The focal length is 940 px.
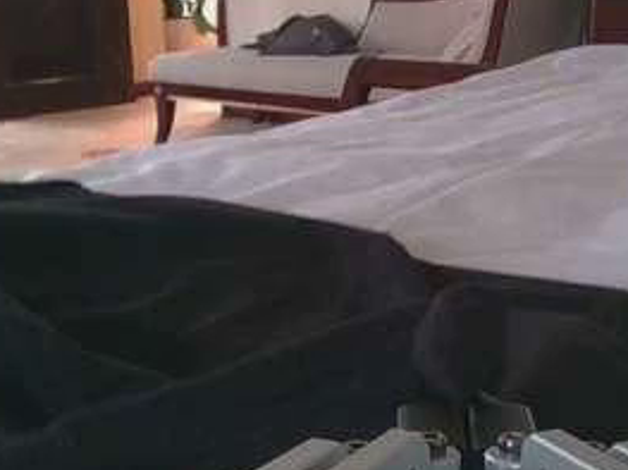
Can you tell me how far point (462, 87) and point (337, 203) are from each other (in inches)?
25.69

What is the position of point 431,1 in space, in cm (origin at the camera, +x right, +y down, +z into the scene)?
(50.1, -99.7, 392.3)

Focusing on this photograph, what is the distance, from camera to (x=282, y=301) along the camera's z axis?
17.92 inches

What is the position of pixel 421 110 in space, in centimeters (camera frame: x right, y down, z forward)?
(12.4, -14.2, 105.9)

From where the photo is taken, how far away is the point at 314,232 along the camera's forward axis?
1.635 ft

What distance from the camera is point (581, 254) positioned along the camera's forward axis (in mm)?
547

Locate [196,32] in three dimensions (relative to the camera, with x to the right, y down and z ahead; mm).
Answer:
(-685, -1212, 5632)

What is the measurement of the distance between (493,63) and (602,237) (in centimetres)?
266.5

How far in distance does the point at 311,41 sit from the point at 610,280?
368.6 cm

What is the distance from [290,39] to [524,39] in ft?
4.255

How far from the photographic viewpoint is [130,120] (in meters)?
4.776

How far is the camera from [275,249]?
489 mm

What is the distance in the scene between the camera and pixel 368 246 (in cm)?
48.8

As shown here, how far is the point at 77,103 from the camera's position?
17.088ft

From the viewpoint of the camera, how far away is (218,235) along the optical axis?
0.493m

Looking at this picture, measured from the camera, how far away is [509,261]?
0.542 metres
